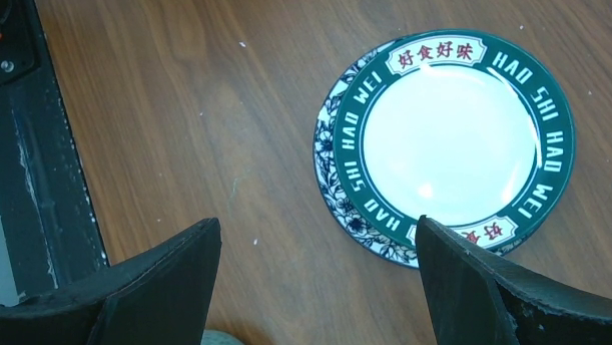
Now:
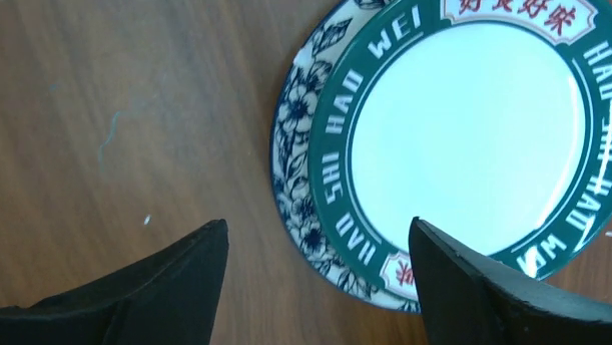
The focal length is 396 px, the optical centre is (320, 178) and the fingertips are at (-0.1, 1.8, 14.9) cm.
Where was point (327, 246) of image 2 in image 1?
[367, 229]
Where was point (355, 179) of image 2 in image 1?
[373, 178]
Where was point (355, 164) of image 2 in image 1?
[371, 170]
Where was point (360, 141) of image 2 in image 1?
[371, 157]
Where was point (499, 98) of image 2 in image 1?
[453, 107]
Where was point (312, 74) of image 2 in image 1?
[331, 124]
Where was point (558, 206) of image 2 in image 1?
[534, 161]
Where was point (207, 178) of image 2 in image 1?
[287, 205]
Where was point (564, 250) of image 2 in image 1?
[552, 190]
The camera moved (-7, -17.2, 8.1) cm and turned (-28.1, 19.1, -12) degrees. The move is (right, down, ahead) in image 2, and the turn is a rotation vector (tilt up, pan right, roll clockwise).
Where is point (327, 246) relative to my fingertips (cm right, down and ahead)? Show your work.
Match in image 1: (367, 229)
Lens distortion: small
Corrected for the turn = (367, 229) rotated by (28.1, -19.1, 12) degrees = (240, 21)
Shift in y = 21 - 246 = -225 px
Pixels from centre = 21 - 178 = -157 px
Depth = (focal length * move down - pixels from centre * move ahead) / shift = (396 * (-17.2) - (-157) * 8.1) / (-225) = (-6811.2 - (-1271.7)) / (-225) = -5539.5 / (-225) = 24.6 cm
Right of the camera = (x - centre x) * depth / focal length = (327 - 320) * 24.6 / 396 = 0.4 cm
Down from the camera = (y - centre y) * depth / focal length = (246 - 178) * 24.6 / 396 = 4.2 cm
Offset = (right, down, depth) - fingertips = (0.4, 4.2, 24.6) - (-0.1, 1.8, 14.9) = (0.5, 2.4, 9.7) cm
Would the fingertips close on that exact spot? no
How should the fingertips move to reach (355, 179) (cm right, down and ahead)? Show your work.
Match in image 1: (373, 178)
Lens distortion: small
Corrected for the turn = (373, 178) rotated by (28.1, -19.1, 12) degrees = (258, -37)
Shift in y = -37 - 179 = -216 px
Pixels from centre = -37 - 178 = -215 px
Depth = (focal length * move down - pixels from centre * move ahead) / shift = (396 * (-17.2) - (-215) * 8.1) / (-216) = (-6811.2 - (-1741.5)) / (-216) = -5069.7 / (-216) = 23.5 cm
Right of the camera = (x - centre x) * depth / focal length = (355 - 320) * 23.5 / 396 = 2.1 cm
Down from the camera = (y - centre y) * depth / focal length = (179 - 178) * 23.5 / 396 = 0.1 cm
Offset = (right, down, depth) - fingertips = (2.1, 0.1, 23.5) - (-0.1, 1.8, 14.9) = (2.2, -1.7, 8.6) cm
Would the fingertips close on that exact spot? no
